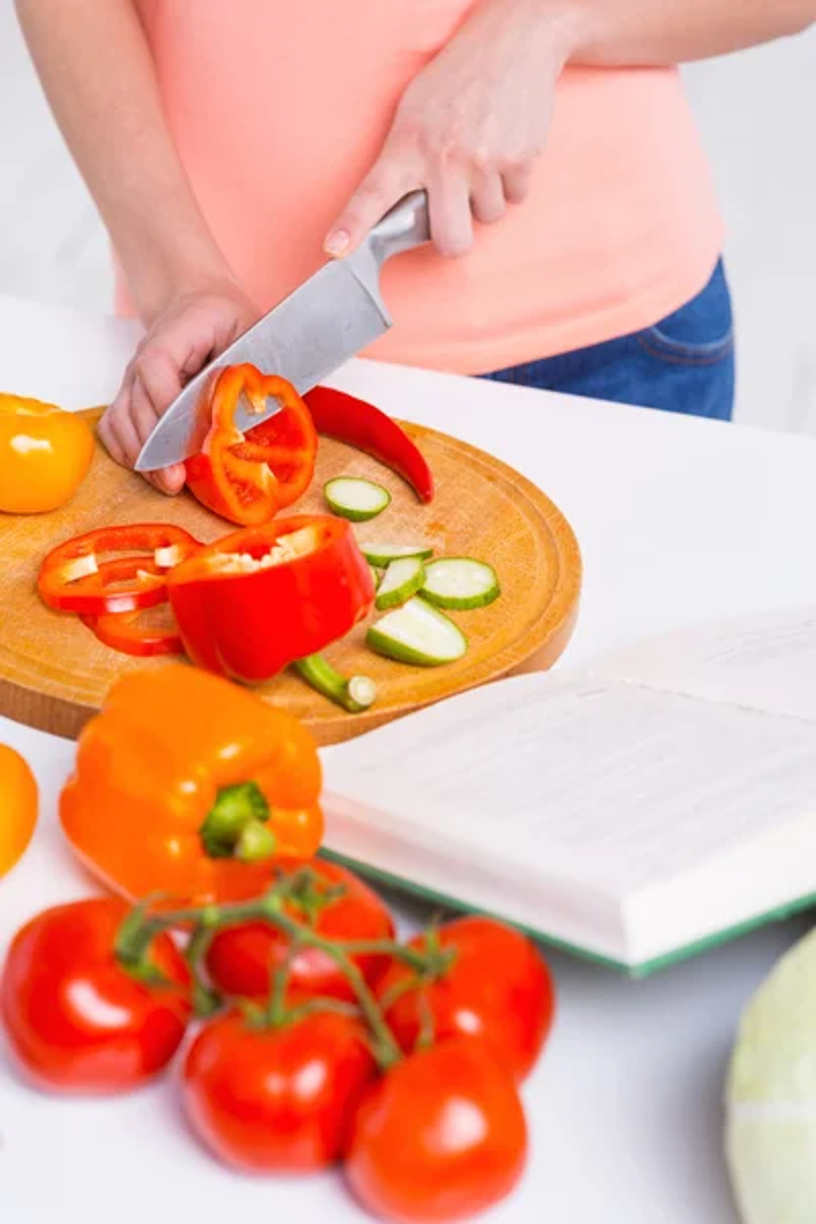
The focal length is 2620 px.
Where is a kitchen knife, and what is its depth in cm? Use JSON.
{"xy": [298, 335], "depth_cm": 129.2}
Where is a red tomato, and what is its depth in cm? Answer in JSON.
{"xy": [276, 1090], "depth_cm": 85.5}
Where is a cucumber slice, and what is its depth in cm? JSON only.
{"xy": [417, 635], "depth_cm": 114.5}
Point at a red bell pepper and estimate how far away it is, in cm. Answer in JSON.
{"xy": [270, 596], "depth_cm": 110.4}
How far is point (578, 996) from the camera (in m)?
0.964
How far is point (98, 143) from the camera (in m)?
1.428
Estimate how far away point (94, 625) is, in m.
1.155
